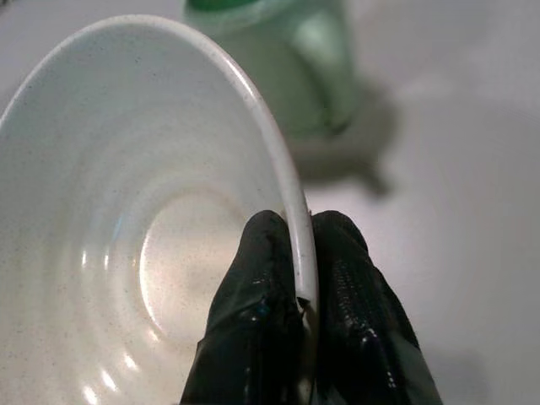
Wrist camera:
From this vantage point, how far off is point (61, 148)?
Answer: approximately 0.147 meters
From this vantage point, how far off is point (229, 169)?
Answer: approximately 0.128 meters
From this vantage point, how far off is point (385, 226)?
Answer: approximately 0.176 meters
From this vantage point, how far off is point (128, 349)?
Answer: approximately 0.147 meters
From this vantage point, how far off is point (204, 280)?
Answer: approximately 0.137 meters
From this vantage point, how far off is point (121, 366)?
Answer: approximately 0.144 meters
